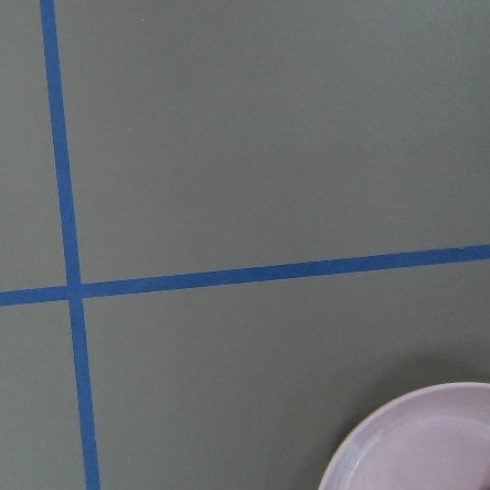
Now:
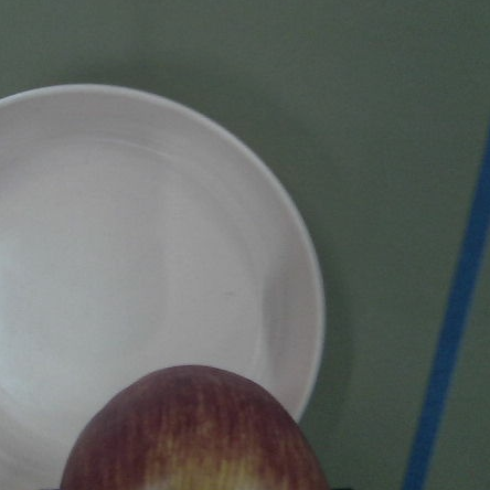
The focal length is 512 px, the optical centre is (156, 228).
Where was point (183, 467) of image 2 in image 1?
out of view
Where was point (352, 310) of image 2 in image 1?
out of view
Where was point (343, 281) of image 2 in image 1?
out of view
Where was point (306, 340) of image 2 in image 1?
out of view
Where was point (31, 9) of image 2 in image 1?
[365, 329]
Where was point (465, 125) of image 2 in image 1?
out of view
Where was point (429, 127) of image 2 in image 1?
out of view
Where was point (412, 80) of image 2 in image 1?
out of view
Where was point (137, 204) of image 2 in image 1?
[460, 438]
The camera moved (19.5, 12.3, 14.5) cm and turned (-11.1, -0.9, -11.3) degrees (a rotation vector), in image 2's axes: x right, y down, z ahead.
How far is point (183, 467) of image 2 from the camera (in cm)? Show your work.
Same point in image 1: out of view, so can't triangulate
Depth by eye ~ 12.6 cm
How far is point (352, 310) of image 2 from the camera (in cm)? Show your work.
Same point in image 1: out of view, so can't triangulate
Depth by eye ~ 23.1 cm
